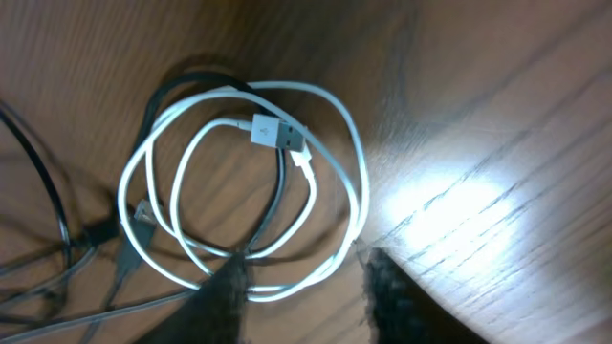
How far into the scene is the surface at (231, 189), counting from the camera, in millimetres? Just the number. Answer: 172
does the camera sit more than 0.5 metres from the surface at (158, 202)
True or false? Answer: False.
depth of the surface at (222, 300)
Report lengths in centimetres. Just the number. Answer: 6.5
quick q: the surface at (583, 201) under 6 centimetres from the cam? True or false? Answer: False.
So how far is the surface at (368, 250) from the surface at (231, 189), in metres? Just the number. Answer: 0.081
